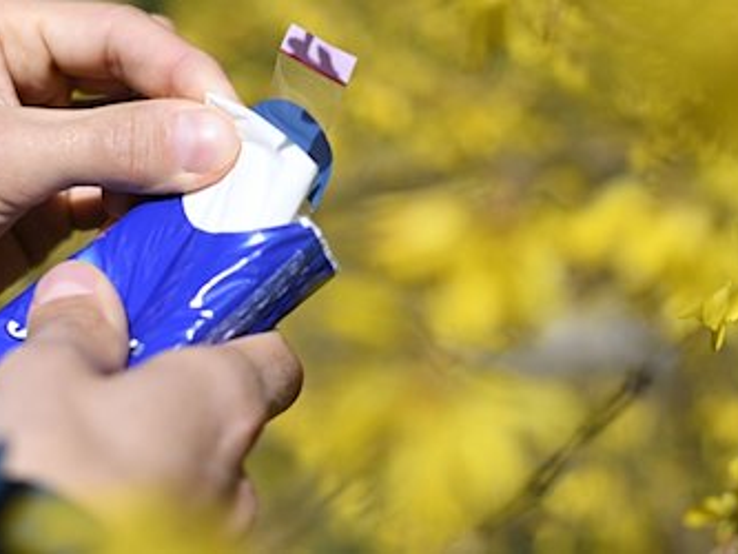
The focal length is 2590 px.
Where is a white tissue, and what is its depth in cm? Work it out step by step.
Position in the image: (253, 180)
Endpoints: (222, 231), (282, 134)
Apparent size = √((282 - 222)² + (231 - 134)²) = 114 px
Physical size ≈ 2.7 cm
Depth = focal length · physical size / apparent size = 2590 · 2.7 / 114 = 61.3 cm
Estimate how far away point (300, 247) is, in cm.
59.2
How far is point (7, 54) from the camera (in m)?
0.722
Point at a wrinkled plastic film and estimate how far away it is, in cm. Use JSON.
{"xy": [185, 260], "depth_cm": 59.4}
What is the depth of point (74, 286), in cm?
59.1
